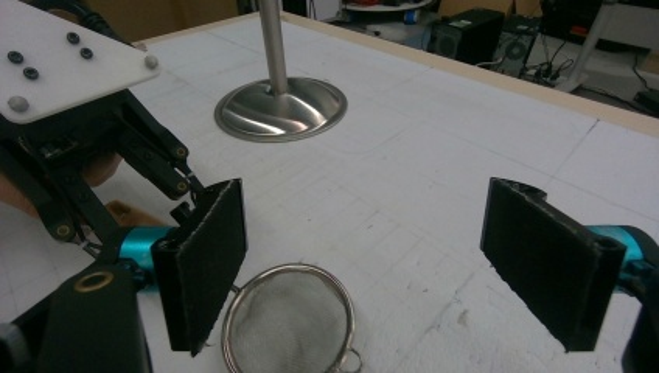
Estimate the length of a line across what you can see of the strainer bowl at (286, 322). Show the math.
Real span ≈ 7.1 cm
Edge pixels: (226, 317), (353, 317)
Apparent span = 353 - 226 = 127 px
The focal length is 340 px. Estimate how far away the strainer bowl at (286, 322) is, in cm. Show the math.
Distance from the camera = focal length · real span / apparent span = 340 · 7.1 / 127 = 19.0 cm
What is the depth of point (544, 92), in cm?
41.9
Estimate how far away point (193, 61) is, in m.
0.494
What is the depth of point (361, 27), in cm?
276.0
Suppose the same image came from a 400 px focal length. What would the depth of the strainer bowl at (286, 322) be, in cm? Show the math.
Distance from the camera = focal length · real span / apparent span = 400 · 7.1 / 127 = 22.4 cm
